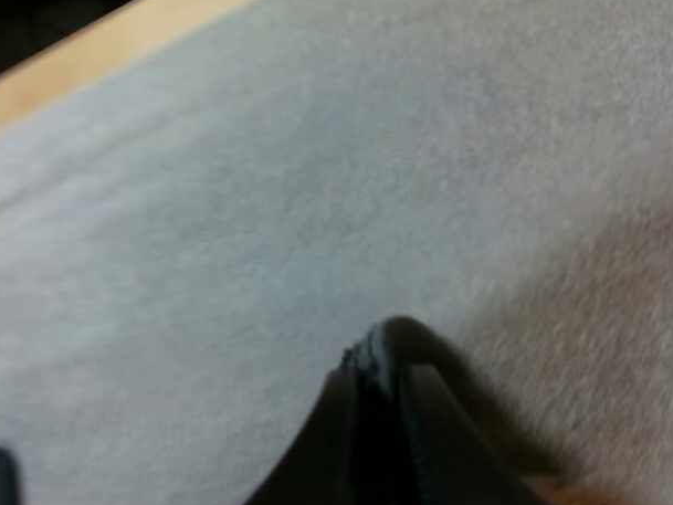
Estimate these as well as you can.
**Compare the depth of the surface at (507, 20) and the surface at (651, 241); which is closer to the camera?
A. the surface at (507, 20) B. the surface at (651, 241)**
B

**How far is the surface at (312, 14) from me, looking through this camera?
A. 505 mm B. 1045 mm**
A

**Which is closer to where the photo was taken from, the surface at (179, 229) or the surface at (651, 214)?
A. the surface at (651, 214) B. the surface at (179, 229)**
A

